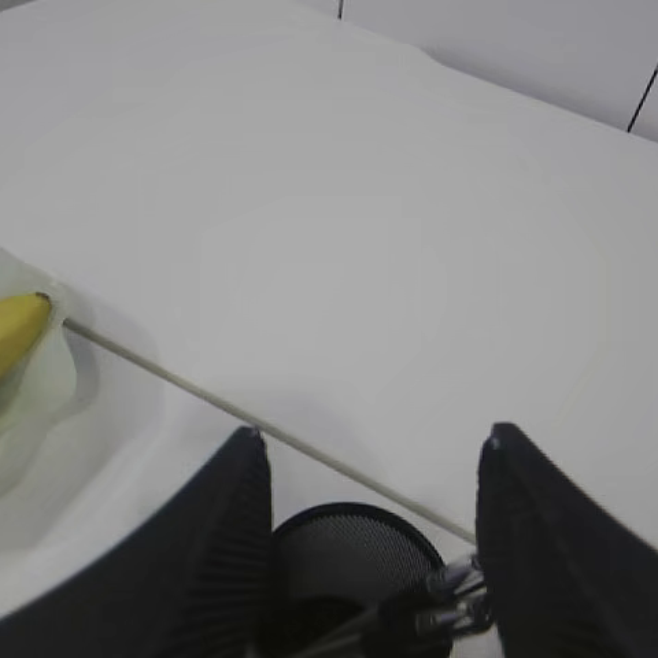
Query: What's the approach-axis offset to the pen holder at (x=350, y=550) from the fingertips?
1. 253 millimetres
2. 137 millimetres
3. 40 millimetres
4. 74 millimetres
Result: 2. 137 millimetres
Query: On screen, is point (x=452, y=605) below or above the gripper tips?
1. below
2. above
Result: 1. below
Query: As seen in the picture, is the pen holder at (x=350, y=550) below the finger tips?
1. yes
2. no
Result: 1. yes
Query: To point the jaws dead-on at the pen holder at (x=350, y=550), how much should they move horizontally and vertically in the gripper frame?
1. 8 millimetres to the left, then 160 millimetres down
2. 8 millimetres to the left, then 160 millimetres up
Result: 1. 8 millimetres to the left, then 160 millimetres down
